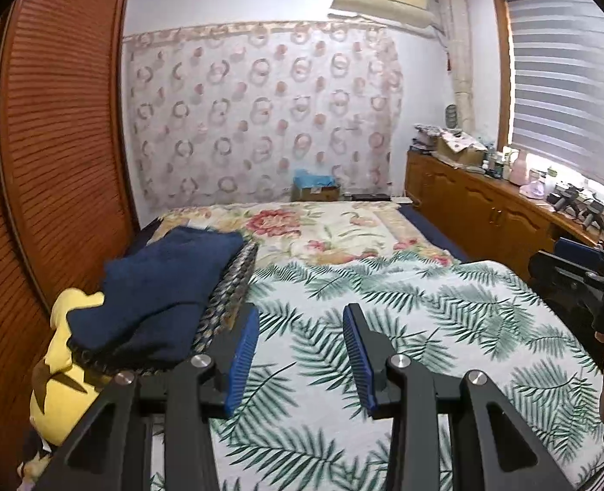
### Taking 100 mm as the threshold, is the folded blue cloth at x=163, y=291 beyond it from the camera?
yes

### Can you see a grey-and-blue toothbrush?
no

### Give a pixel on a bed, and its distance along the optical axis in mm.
x=391, y=257, 879 mm

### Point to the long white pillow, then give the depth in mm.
I don't see a long white pillow.

